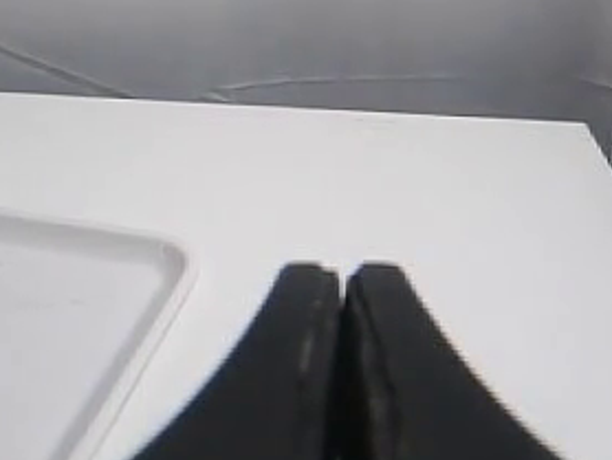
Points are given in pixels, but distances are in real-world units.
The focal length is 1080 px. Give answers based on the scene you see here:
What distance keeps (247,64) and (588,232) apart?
12.16 inches

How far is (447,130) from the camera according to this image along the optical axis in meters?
0.728

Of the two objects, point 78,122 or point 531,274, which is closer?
point 531,274

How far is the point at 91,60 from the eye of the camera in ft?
2.657

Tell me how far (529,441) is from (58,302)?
456 millimetres

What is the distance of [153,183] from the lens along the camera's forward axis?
2.069 feet

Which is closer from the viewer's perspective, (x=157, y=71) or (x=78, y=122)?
(x=78, y=122)

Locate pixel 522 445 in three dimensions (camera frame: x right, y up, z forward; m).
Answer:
(0.016, -0.015, 0.081)

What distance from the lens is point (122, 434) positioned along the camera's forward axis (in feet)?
1.462

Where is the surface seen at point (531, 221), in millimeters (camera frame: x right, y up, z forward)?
(129, 5, 623)

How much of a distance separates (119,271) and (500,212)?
0.222 metres

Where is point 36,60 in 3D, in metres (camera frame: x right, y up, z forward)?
(-0.202, 0.127, 0.810)

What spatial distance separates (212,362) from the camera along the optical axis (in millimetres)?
489

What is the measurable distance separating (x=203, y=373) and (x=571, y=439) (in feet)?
0.513

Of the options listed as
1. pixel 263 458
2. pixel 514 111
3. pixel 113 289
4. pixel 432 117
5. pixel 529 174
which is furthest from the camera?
pixel 514 111

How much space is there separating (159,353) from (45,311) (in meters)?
0.062

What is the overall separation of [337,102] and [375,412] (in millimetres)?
747

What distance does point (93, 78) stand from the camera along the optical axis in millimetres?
816

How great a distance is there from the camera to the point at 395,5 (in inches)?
30.99

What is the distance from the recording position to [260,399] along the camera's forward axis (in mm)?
88

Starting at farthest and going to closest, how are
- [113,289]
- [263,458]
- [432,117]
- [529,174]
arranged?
[432,117] > [529,174] > [113,289] > [263,458]

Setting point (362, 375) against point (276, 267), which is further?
point (276, 267)

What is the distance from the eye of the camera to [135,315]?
1.693ft
